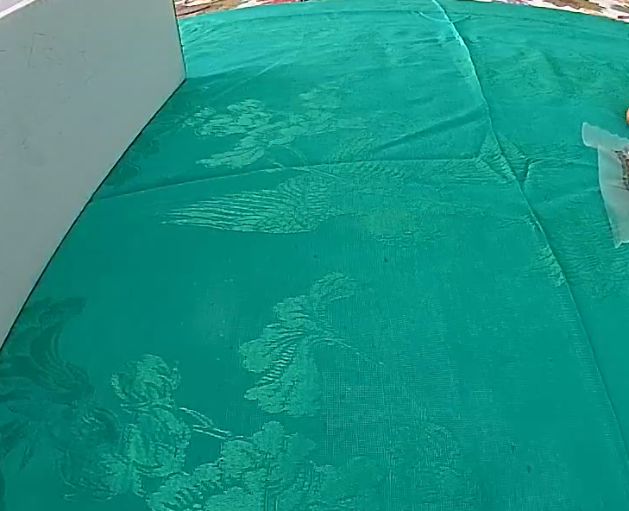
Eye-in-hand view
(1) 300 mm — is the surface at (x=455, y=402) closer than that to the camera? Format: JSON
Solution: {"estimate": true}
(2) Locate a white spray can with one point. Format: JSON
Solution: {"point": null}
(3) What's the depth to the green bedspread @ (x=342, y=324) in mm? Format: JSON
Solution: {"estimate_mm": 157}
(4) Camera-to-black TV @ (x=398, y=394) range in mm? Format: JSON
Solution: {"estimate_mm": null}
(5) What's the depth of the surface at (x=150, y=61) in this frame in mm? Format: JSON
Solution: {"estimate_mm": 298}
